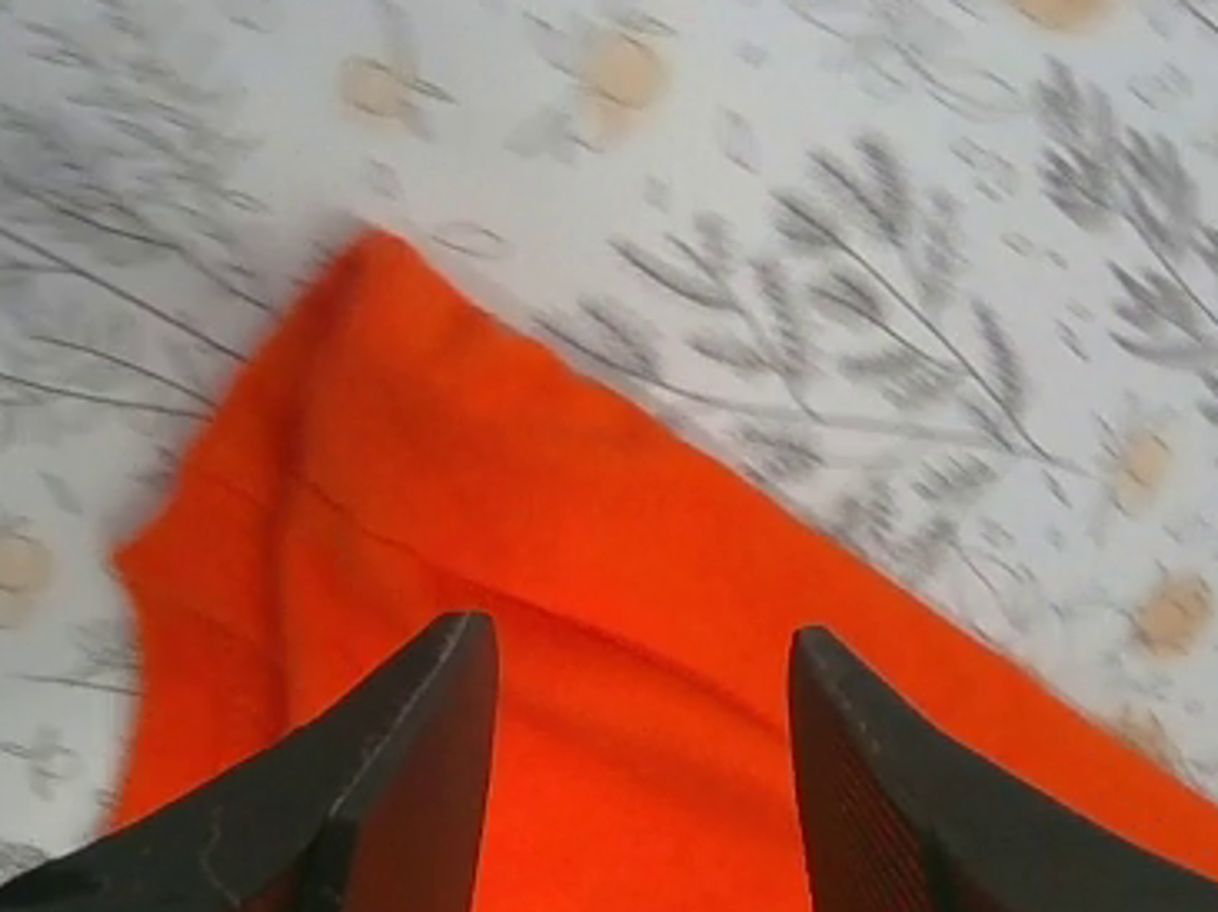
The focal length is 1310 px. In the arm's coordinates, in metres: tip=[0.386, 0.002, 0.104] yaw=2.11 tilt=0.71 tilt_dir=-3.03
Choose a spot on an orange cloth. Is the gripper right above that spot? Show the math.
Orange cloth: at (407, 464)
Where the gripper would land: (476, 492)
Error right in the image ≈ -0.012 m
Error up in the image ≈ 0.006 m
Image right, in the arm's axes = (cos(yaw), sin(yaw)) = (cos(2.11), sin(2.11)) = (-0.513, 0.858)
Image up, in the arm's axes = (-sin(yaw), cos(yaw)) = (-0.858, -0.513)
Move = error right × image right + error up × image up = -0.012 × (-0.513, 0.858) + 0.006 × (-0.858, -0.513) = (0.001, -0.013) m
New position = tip + move = (0.386, 0.002) + (0.001, -0.013) = (0.387, -0.011) m
Distance to move = √(0.001² + (-0.013)²) = 0.013 m
Lined up (within 0.02 m)? 0.013 < 0.02, so yes
